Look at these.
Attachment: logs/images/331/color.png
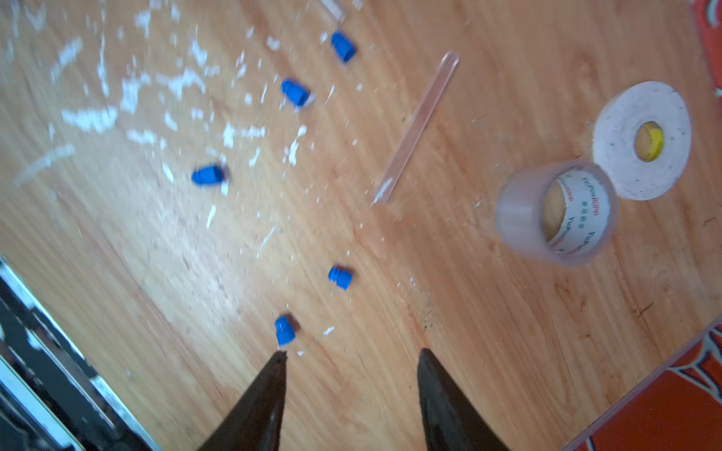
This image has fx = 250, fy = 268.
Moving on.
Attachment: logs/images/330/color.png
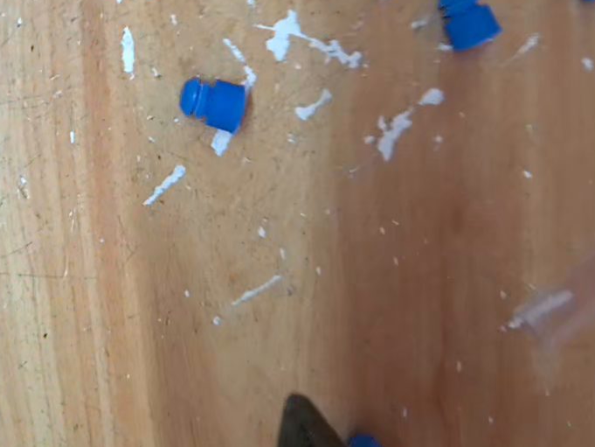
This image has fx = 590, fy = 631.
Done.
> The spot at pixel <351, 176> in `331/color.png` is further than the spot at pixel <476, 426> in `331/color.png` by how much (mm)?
182 mm.
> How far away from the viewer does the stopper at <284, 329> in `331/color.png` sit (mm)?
237 mm.
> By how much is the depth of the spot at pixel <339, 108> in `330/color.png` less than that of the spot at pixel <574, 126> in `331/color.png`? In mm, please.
49 mm.
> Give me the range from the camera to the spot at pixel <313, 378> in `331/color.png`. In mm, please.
255 mm.
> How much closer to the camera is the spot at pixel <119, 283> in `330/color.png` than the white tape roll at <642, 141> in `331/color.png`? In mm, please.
78 mm.
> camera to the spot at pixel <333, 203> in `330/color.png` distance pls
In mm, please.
240 mm.
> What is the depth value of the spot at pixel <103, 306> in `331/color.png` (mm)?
218 mm.
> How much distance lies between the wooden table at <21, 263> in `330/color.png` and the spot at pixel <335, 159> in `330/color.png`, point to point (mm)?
122 mm.
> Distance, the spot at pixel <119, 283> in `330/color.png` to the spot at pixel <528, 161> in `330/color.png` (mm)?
166 mm.
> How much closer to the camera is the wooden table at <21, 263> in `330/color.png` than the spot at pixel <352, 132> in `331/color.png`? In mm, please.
43 mm.
